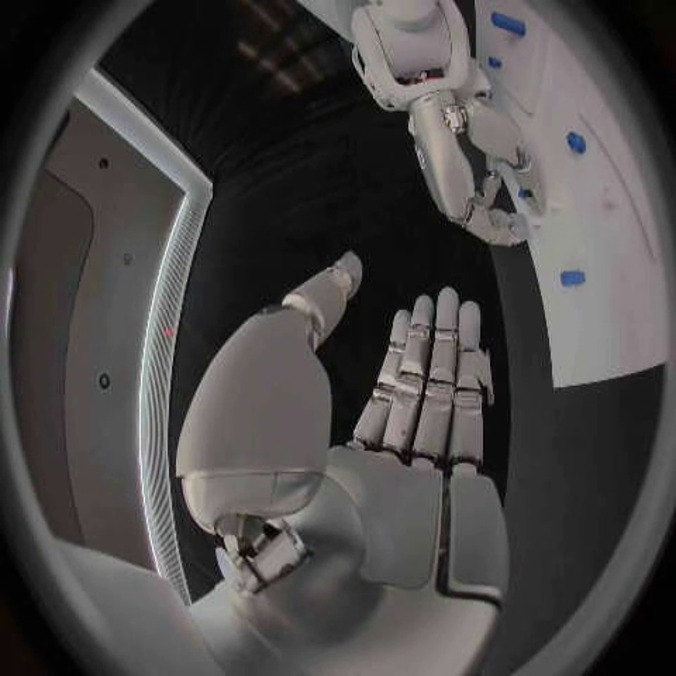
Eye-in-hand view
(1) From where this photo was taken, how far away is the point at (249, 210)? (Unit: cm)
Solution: Around 108.0 cm.
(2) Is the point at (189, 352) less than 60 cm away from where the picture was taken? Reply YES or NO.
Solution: NO
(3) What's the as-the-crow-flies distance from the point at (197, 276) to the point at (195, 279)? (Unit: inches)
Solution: Roughly 1.8 in.
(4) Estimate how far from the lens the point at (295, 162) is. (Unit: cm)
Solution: About 102.4 cm.
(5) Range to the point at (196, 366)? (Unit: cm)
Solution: Roughly 96.3 cm.
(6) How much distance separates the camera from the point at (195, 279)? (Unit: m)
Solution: Estimated at 1.181 m.
